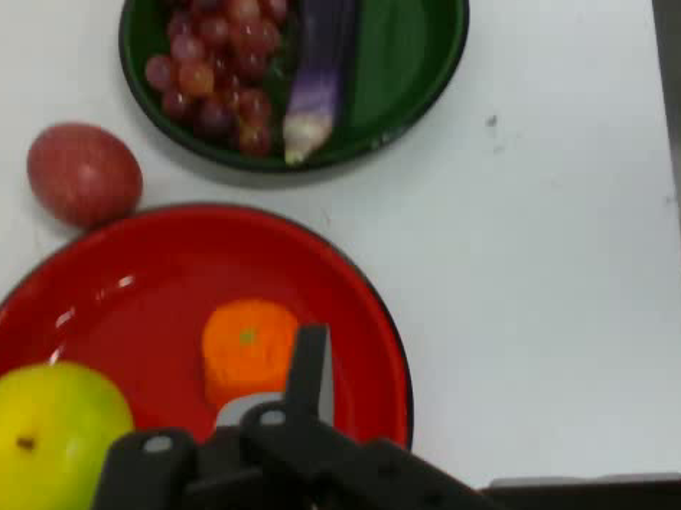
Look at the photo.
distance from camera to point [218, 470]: 13.3 cm
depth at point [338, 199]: 53.1 cm
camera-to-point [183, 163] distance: 55.3 cm
